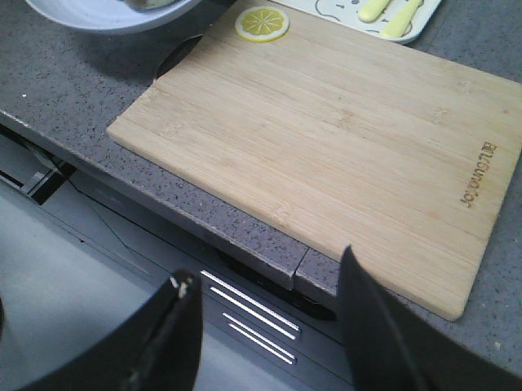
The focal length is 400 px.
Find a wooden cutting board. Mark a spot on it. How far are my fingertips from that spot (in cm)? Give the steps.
Where the fingertips would meet: pixel (268, 296), depth ≈ 11.7 cm
Wooden cutting board: pixel (347, 136), depth ≈ 35.6 cm
Ahead = object depth - fingertip depth = 35.6 - 11.7 = 23.9 cm
Right of the fingertips ≈ 7.5 cm
Down from the fingertips ≈ -7.6 cm
Straight-line distance = sqrt(ahead^2 + right^2 + down^2) = sqrt(23.9^2 + 7.5^2 + (-7.6)^2) = 26.2 cm
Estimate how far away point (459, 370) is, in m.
0.064
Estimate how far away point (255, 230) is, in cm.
33.0
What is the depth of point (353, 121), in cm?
36.4
